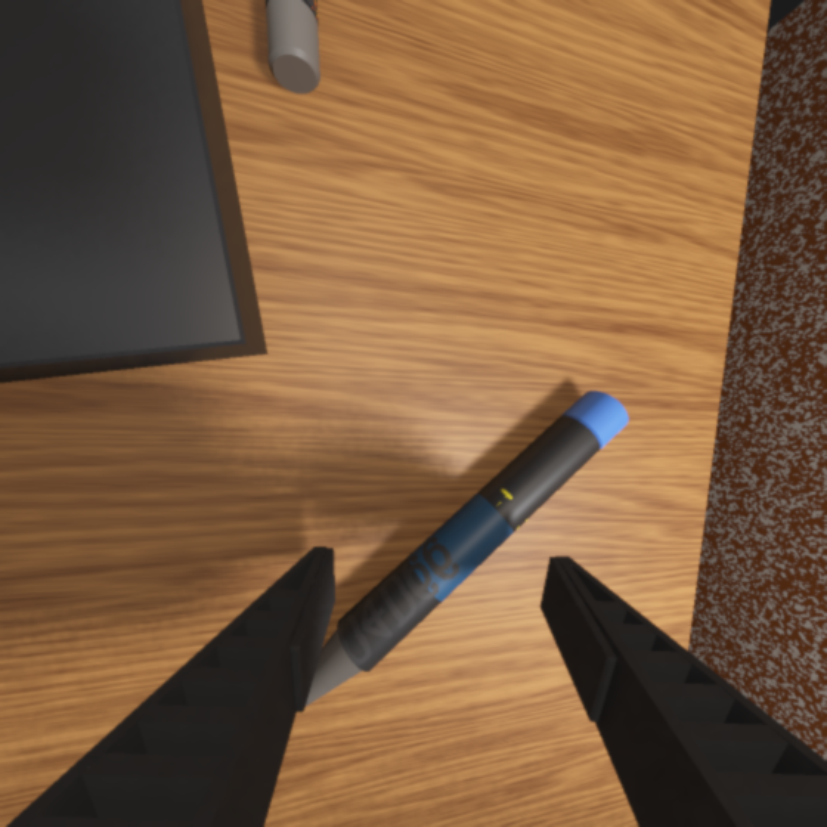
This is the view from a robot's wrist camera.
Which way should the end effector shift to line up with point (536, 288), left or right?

I'm going with right.

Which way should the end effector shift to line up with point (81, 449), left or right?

I'm going with left.

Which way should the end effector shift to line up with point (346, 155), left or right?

I'm going with left.

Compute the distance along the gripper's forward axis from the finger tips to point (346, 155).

4.1cm from the fingertips.

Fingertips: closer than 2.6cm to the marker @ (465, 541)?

Yep

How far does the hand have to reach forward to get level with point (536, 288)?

Point (536, 288): 5.0cm.

